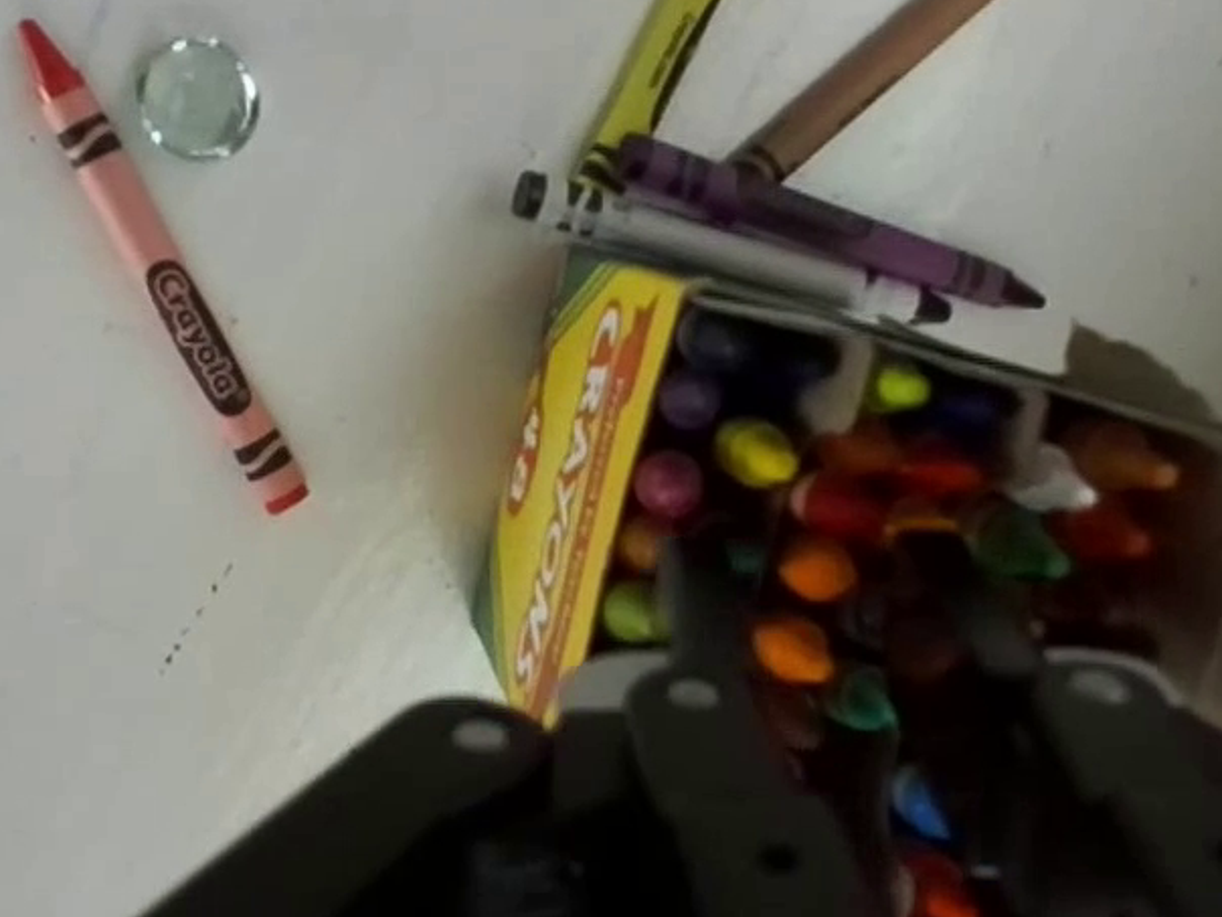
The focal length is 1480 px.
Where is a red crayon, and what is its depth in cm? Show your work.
Pixel: (88, 142)
Opposite edges: (23, 21), (290, 507)
Apparent span = √((290 − 23)² + (507 − 21)²) = 555 px
Physical span ≈ 9.1 cm
Distance from the camera = focal length × physical span ÷ apparent span = 1480 × 9.1 ÷ 555 = 24.3 cm
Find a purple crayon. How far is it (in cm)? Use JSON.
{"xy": [680, 183], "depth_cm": 25.2}
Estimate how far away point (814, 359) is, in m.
0.179
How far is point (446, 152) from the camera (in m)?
0.259
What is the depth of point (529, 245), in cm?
26.5
